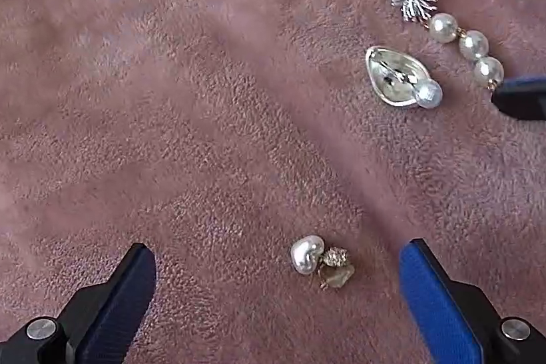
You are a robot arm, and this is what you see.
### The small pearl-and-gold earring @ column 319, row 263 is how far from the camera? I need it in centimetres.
13.5

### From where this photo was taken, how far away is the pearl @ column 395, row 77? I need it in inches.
5.3

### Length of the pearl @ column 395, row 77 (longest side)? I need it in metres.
0.027

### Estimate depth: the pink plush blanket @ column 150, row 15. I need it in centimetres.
15.1

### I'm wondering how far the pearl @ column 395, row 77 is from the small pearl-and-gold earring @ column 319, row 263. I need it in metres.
0.068

